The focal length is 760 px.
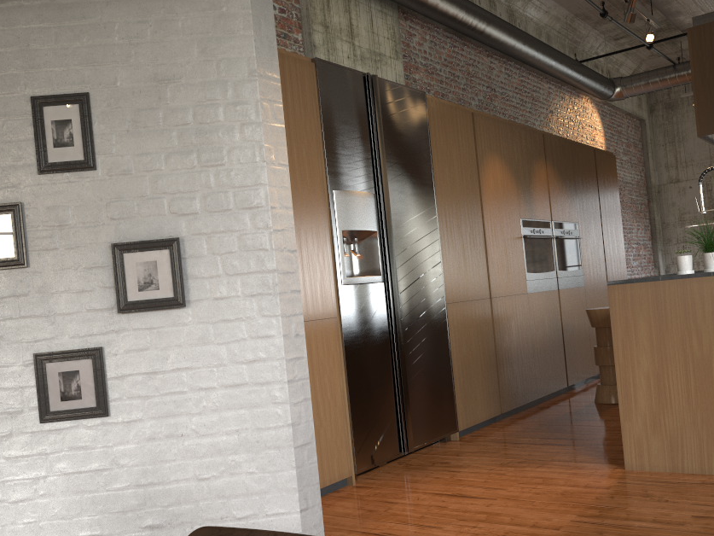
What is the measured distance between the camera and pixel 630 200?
14.6 m

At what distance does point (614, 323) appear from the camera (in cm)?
504

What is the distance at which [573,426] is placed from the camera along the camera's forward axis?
6668 millimetres

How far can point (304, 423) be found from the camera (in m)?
3.81

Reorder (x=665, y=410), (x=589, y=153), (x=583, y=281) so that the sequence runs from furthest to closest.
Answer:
1. (x=589, y=153)
2. (x=583, y=281)
3. (x=665, y=410)

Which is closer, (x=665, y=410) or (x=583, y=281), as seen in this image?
(x=665, y=410)

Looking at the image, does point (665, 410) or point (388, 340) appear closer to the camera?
point (665, 410)

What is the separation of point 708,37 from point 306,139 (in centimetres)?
425

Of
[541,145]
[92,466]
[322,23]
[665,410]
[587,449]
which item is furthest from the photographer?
[541,145]

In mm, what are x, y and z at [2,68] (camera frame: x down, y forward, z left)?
(-966, 3686, 1719)

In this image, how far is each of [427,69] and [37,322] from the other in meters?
6.04

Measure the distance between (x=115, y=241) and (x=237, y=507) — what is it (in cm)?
144

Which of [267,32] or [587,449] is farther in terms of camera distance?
[587,449]

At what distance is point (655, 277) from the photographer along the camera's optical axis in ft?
16.0

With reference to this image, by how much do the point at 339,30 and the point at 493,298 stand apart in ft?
9.55

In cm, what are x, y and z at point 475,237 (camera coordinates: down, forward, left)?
(-28, 716, -112)

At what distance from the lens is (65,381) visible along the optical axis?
11.9 ft

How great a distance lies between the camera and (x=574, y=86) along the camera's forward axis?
11.7 meters

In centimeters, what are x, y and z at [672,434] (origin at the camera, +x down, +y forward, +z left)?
(107, 484, -202)

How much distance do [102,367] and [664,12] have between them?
9.22m

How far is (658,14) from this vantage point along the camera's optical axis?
39.5ft

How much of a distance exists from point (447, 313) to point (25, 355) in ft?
12.4

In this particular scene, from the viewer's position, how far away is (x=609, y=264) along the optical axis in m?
10.3
